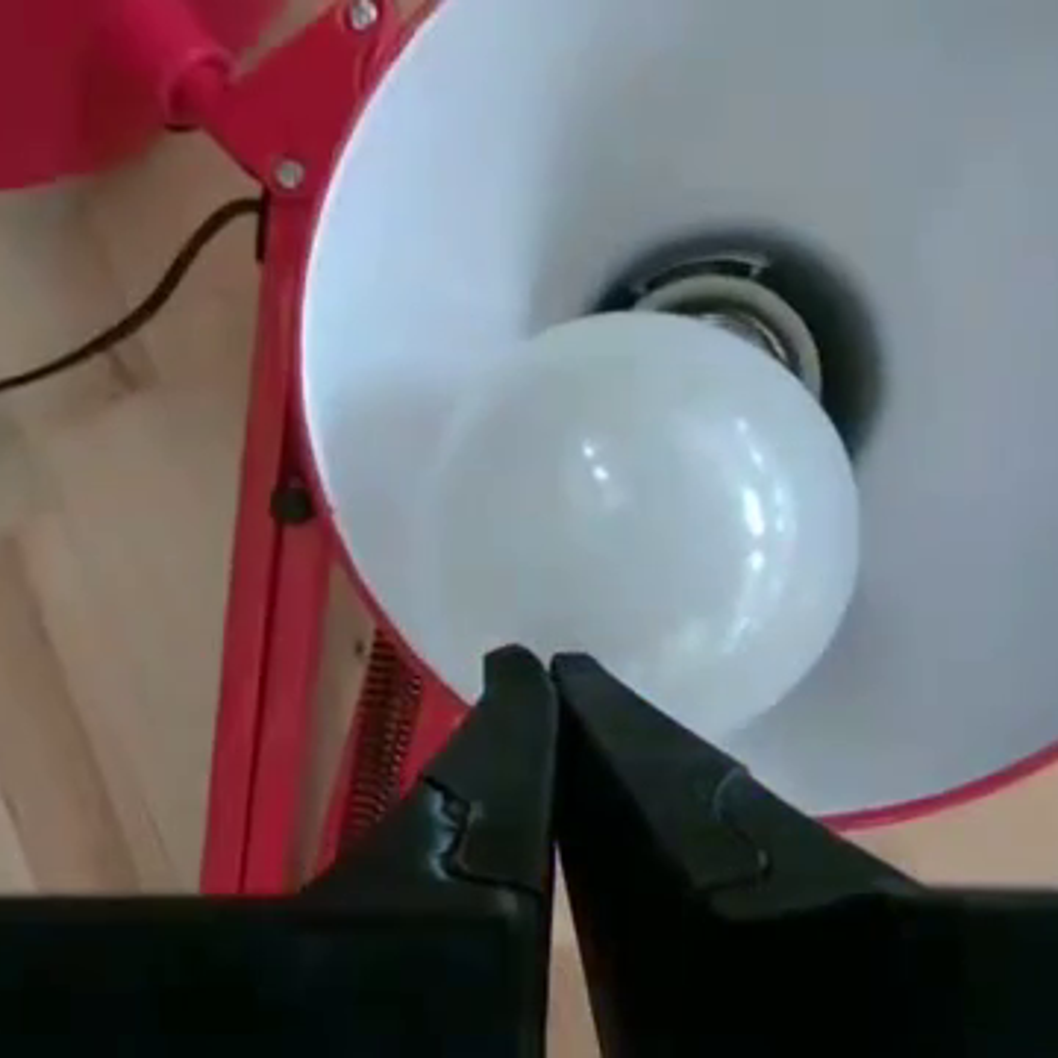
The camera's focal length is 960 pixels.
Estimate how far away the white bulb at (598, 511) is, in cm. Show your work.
Actual size ≈ 6.8 cm
Edge pixels: (421, 483), (857, 553)
Size in the image = √((857 - 421)² + (553 - 483)²) = 442 px
Depth = focal length · actual size / size in the image = 960 · 6.8 / 442 = 14.8 cm
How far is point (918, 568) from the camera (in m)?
0.15
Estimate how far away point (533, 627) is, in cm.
13.7
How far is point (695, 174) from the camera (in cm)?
15.6
